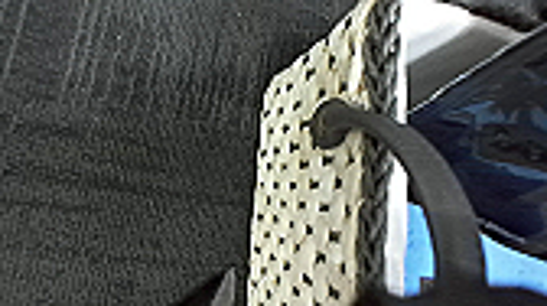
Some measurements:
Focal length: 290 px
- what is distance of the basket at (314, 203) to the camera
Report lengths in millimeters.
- approximately 189 millimeters
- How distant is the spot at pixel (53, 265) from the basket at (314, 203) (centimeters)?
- approximately 20.8 centimeters
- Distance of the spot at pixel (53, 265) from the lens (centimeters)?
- approximately 22.6 centimeters
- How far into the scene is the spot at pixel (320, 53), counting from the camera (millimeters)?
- approximately 198 millimeters
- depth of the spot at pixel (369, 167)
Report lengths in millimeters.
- approximately 145 millimeters
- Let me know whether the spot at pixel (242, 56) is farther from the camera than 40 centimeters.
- no
